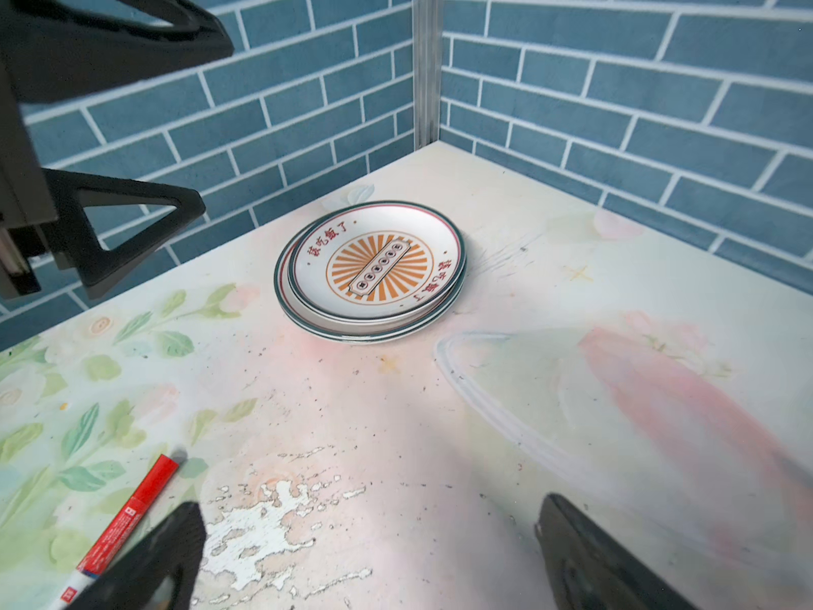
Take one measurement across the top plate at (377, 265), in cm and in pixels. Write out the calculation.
Real span: about 17.5 cm
Edge pixels: (291, 266), (462, 254)
Apparent span = sqrt((462 - 291)^2 + (266 - 254)^2) = 171 px
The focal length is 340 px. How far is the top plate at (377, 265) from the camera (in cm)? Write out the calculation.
Depth = focal length * real span / apparent span = 340 * 17.5 / 171 = 34.8 cm
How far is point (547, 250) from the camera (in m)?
0.386
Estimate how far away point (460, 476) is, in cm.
24.6
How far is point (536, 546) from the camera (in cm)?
21.4
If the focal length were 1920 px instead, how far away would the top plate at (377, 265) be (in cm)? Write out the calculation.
Depth = focal length * real span / apparent span = 1920 * 17.5 / 171 = 196.5 cm
